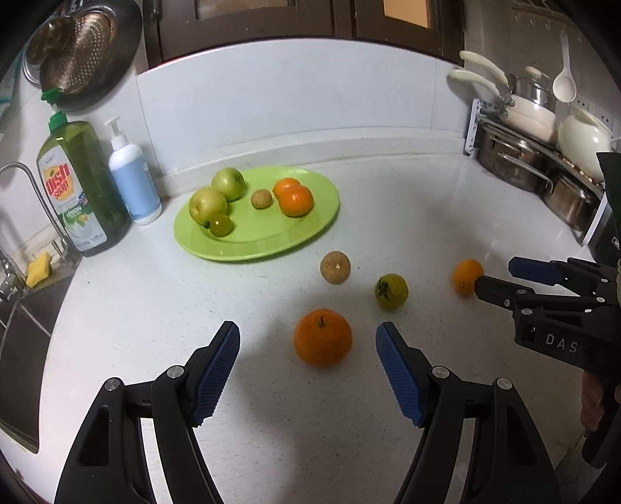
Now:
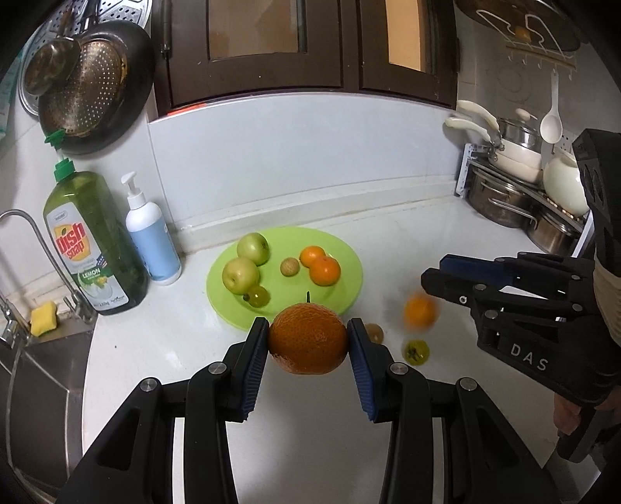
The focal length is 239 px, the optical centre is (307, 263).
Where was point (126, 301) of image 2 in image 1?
[105, 239]
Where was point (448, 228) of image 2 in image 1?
[452, 179]
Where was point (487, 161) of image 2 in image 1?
[498, 119]
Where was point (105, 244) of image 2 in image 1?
[87, 182]
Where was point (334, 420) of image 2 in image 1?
[273, 365]
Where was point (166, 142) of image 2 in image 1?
[153, 90]
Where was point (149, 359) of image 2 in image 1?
[112, 291]
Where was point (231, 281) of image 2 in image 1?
[196, 209]
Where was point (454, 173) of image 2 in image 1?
[462, 130]
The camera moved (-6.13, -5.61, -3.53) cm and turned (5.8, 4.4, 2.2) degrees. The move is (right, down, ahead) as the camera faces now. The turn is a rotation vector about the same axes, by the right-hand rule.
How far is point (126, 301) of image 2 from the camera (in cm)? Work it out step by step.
Match in image 1: (105, 239)
Lens distortion: too large to triangulate
Estimated depth: about 28.8 cm
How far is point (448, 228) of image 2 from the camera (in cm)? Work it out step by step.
Match in image 1: (452, 179)
Lens distortion: too large to triangulate
Estimated depth: about 45.1 cm
